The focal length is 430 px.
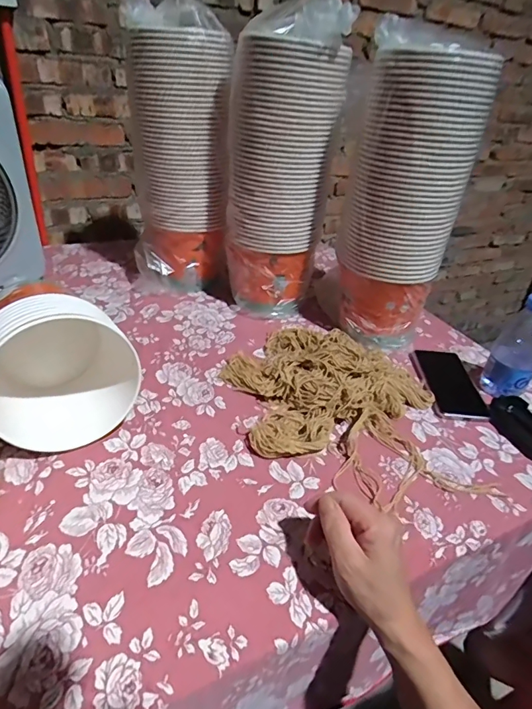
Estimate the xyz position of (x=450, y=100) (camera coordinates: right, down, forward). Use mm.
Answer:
(239, -327, 551)

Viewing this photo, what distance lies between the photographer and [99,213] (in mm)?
1169

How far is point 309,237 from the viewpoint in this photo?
76.2 centimetres

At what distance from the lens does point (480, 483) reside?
20.28 inches

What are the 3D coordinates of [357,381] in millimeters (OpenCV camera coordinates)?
(125, 37, 583)

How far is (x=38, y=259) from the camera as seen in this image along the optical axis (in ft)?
2.786

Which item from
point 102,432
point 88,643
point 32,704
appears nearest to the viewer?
point 32,704

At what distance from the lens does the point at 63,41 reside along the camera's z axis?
964 mm

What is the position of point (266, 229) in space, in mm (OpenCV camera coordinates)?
(1, -219, 745)

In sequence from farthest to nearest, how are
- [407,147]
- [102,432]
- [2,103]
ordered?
[2,103] > [407,147] > [102,432]

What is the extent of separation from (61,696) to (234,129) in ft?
2.410

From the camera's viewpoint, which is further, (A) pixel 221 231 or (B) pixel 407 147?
(A) pixel 221 231

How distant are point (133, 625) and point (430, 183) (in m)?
0.633

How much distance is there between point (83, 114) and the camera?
1.042 meters

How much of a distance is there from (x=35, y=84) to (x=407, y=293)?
37.80 inches

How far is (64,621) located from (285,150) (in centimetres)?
66.4

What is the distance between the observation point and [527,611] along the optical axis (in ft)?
2.651

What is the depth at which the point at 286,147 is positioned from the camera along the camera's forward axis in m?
0.674

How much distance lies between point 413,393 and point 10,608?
531mm

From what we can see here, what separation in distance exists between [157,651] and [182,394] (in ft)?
1.063

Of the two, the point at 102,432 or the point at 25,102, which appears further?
the point at 25,102

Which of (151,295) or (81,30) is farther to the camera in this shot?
(81,30)

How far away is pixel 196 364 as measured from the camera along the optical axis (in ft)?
2.219
